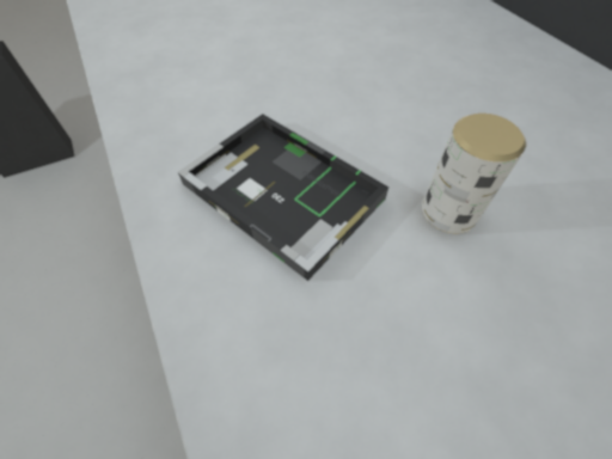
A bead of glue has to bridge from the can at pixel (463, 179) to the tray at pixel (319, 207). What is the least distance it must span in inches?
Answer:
1.7
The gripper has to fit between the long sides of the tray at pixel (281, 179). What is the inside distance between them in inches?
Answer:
5.1
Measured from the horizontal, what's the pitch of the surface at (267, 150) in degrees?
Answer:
0
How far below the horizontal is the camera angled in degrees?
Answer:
55
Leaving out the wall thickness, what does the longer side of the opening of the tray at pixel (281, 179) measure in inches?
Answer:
7.6
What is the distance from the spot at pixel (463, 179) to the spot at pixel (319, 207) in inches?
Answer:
6.3
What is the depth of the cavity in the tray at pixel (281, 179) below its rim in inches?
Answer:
0.6
